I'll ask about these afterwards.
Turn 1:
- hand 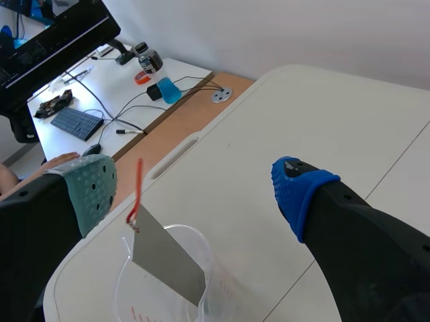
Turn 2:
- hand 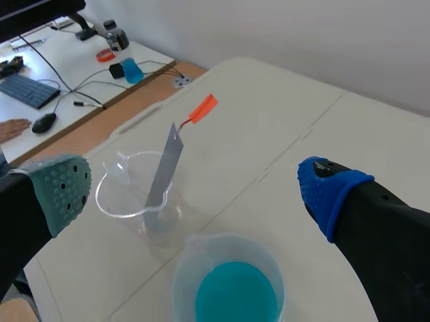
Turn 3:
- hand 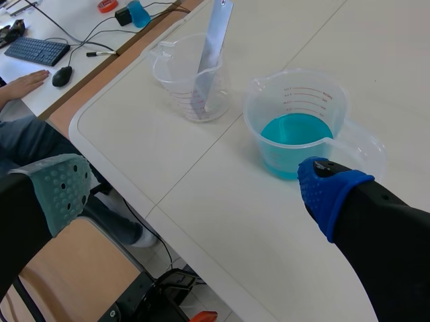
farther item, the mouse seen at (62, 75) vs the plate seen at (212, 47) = the mouse
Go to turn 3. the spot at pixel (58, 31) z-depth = 117.9 centimeters
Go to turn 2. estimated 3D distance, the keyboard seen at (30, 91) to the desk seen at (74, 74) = 19.1 centimeters
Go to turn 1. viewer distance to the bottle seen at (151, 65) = 86.1 centimeters
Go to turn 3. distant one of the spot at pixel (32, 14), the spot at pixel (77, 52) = the spot at pixel (32, 14)
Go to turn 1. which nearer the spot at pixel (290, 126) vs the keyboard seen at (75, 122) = the spot at pixel (290, 126)
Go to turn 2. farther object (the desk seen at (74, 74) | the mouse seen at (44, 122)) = the desk
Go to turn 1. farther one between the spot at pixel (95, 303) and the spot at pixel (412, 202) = the spot at pixel (95, 303)
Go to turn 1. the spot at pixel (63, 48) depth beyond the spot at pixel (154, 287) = 81.0 centimeters
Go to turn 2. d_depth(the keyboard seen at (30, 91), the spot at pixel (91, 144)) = 26.1 centimeters
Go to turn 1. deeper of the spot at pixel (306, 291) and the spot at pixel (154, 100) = the spot at pixel (154, 100)
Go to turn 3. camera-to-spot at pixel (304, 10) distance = 45.7 centimeters
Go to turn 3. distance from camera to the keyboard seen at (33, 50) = 112.7 centimeters
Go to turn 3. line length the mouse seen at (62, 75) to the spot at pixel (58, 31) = 40.8 centimeters
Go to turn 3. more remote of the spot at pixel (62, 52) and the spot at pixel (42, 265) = the spot at pixel (62, 52)
